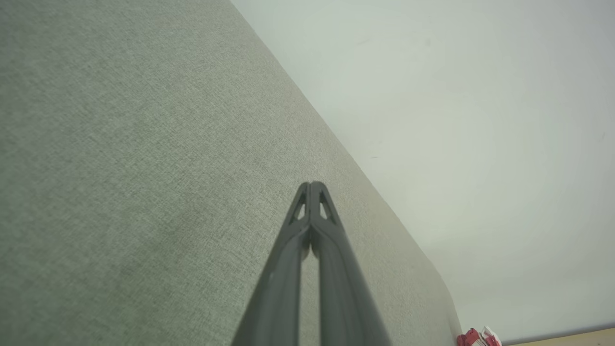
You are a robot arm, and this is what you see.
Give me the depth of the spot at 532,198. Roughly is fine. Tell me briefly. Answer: The camera is 664 mm from the spot at 532,198.
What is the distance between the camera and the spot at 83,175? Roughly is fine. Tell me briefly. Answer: Maybe 127 mm.
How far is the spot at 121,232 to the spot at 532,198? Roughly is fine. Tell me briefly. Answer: About 939 mm.
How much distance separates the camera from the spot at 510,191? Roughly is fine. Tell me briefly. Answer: 664 mm.
